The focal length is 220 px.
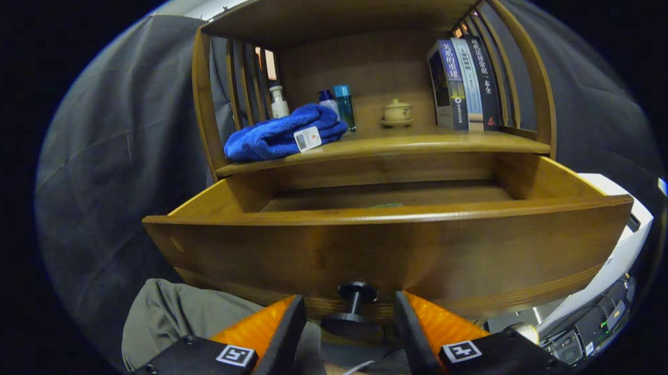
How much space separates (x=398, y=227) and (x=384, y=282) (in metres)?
0.05

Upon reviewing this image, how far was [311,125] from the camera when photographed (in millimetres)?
340

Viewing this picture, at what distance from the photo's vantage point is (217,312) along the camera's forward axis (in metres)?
0.16

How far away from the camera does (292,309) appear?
10.9cm

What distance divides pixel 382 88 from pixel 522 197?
48.3cm

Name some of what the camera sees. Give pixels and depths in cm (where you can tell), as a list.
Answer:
- white tag [307, 139]: 33.7 cm
- wooden cabinet [377, 64]: 52.6 cm
- blue towel [280, 135]: 30.4 cm
- small pot [396, 112]: 48.5 cm
- drawer knob [354, 306]

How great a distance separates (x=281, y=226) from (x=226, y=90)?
4.281 feet

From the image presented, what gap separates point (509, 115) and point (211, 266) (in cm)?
53.2

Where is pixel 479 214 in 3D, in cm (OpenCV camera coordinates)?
(7.4, 1.4, 9.2)

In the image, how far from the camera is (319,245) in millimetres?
125

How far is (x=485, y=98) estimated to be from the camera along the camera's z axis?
329 millimetres

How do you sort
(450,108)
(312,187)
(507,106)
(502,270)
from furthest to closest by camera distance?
(312,187) > (450,108) > (507,106) > (502,270)

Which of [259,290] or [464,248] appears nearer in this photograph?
[464,248]

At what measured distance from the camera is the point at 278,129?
0.970ft

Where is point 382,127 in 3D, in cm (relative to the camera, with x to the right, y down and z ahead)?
(13.1, -19.6, 57.9)

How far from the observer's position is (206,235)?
0.505ft

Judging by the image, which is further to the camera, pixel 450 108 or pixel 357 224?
pixel 450 108

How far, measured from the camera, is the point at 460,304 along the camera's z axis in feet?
0.40
